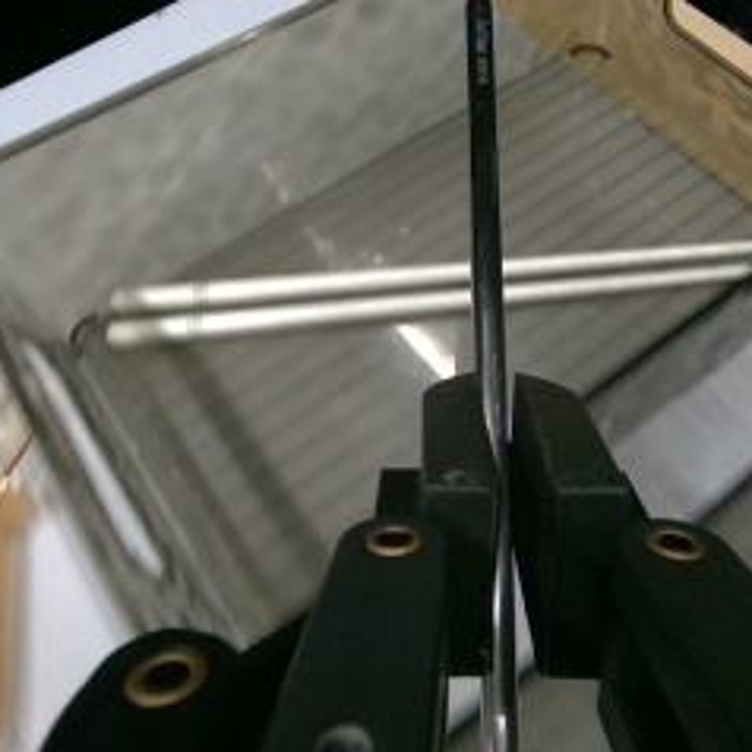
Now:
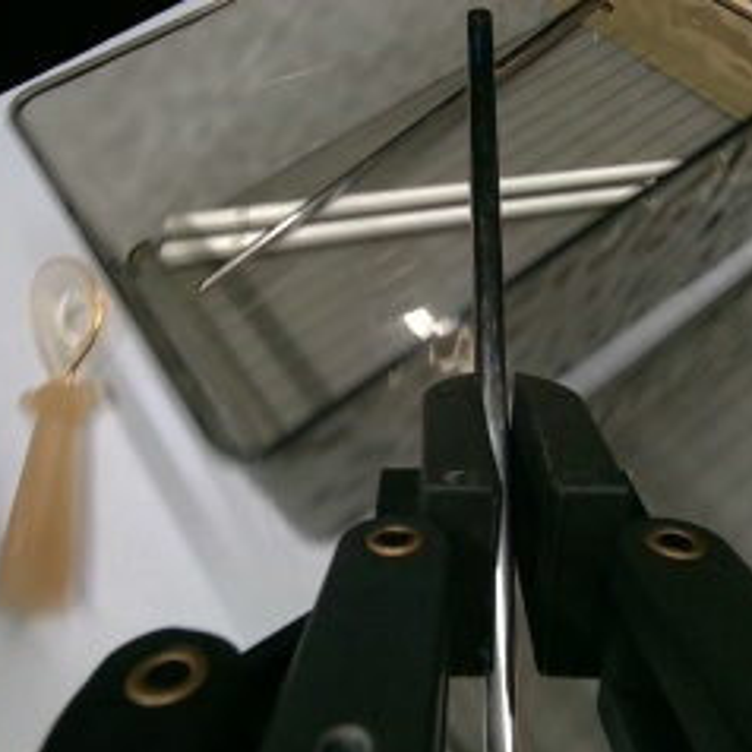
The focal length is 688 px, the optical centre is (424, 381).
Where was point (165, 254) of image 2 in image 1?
[113, 336]
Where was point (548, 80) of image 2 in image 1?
[539, 137]
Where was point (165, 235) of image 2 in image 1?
[113, 312]
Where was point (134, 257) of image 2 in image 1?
[77, 335]
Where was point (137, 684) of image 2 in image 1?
on the gripper
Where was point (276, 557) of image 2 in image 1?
hidden
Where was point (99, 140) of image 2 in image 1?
[34, 222]
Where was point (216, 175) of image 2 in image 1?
[172, 244]
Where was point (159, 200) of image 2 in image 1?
[106, 272]
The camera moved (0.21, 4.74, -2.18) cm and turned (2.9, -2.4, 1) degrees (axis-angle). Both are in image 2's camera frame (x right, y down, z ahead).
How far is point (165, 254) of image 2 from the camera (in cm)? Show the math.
Match in image 1: (113, 336)
Lens distortion: small
Corrected for the turn = (113, 336) rotated by (-2.9, 2.4, -1) degrees = (147, 376)
Shift in y = 376 - 254 = 122 px
Pixels from centre = 376 - 381 = -5 px
Depth = (focal length * move down - pixels from centre * move ahead) / shift = (688 * 4.74 - (-5) * (-2.18)) / 122 = (3261.12 - 10.9) / 122 = 3250.22 / 122 = 26.6 cm
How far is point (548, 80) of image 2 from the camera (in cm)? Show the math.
Match in image 1: (539, 137)
Lens distortion: small
Corrected for the turn = (539, 137) rotated by (-2.9, 2.4, -1) degrees = (563, 172)
Shift in y = 172 - 80 = 92 px
Pixels from centre = 172 - 381 = -209 px
Depth = (focal length * move down - pixels from centre * move ahead) / shift = (688 * 4.74 - (-209) * (-2.18)) / 92 = (3261.12 - 455.62) / 92 = 2805.5 / 92 = 30.5 cm
